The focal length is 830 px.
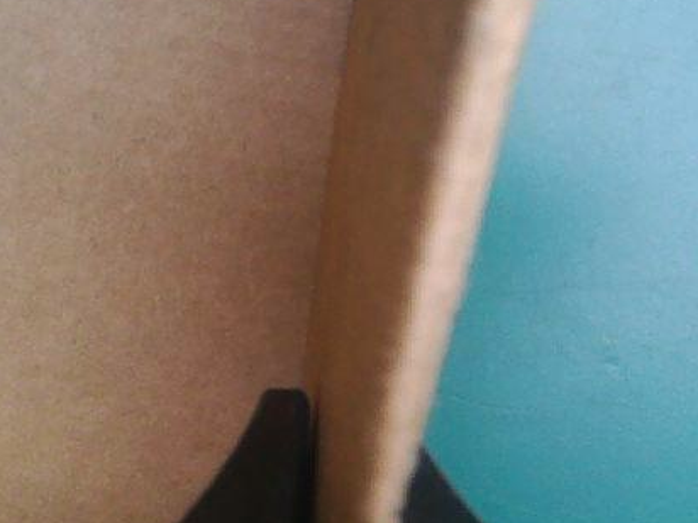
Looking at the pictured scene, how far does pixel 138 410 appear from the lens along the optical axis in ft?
0.544

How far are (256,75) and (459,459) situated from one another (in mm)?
90

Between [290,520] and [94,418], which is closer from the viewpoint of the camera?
[290,520]

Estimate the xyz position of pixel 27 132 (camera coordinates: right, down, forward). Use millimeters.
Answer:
(-60, -24, 153)

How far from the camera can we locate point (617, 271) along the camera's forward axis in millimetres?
164

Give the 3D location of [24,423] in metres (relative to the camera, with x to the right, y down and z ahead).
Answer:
(-0.065, 0.033, 0.168)

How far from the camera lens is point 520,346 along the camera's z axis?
0.556 feet

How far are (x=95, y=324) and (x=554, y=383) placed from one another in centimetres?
9.2

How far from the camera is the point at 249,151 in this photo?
150 mm

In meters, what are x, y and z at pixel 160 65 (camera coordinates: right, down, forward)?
(-0.034, -0.035, 0.148)

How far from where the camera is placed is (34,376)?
0.165 metres

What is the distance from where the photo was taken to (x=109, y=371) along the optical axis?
0.164 meters

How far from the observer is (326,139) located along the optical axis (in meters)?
0.148

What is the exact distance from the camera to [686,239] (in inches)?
6.34

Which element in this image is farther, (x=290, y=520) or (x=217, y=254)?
(x=217, y=254)

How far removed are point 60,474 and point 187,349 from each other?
0.128ft

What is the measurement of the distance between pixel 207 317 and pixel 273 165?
0.107 feet

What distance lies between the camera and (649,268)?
0.536 ft

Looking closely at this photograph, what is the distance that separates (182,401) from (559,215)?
0.082 m
